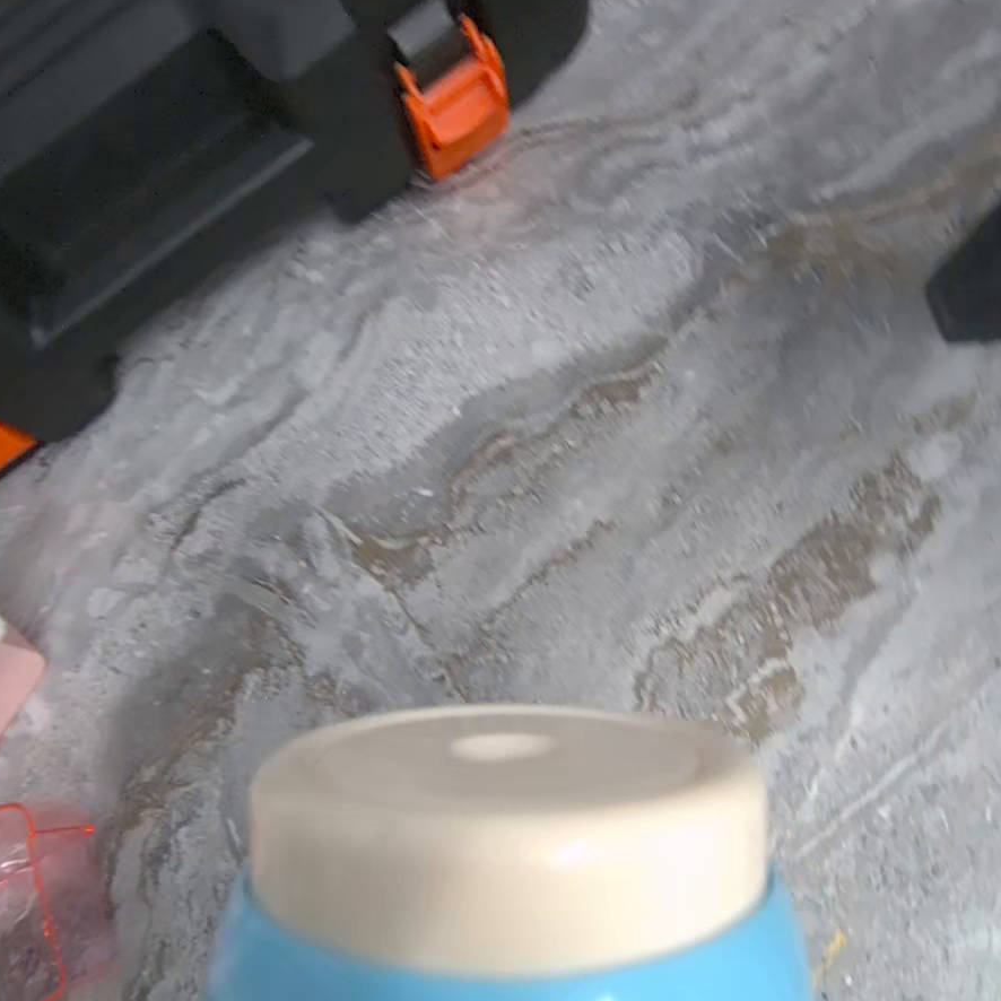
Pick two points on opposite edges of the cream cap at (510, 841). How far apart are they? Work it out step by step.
Actual size ≈ 4.6 cm
Edges: (249, 841), (768, 841)
Apparent size = 768 - 249 = 519 px
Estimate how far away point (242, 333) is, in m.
0.308
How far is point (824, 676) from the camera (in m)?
0.230
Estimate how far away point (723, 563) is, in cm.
24.5
